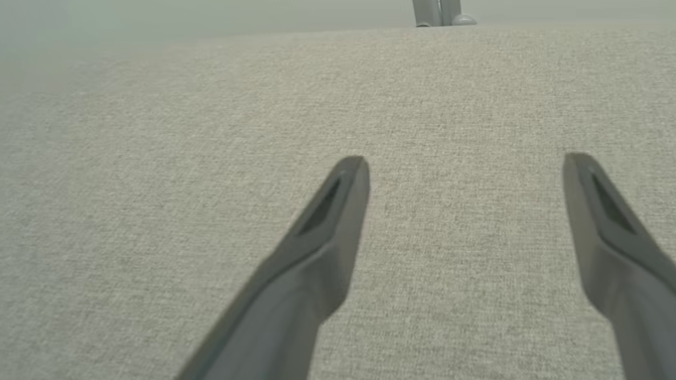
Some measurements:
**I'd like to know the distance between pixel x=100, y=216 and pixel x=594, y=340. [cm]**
25.5

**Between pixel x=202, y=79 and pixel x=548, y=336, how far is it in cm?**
32.4

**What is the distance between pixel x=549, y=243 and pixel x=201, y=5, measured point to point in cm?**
76.9

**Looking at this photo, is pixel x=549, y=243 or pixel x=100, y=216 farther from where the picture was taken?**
pixel x=100, y=216

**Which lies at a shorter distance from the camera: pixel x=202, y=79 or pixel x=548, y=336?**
pixel x=548, y=336

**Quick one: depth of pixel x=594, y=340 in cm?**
17.1

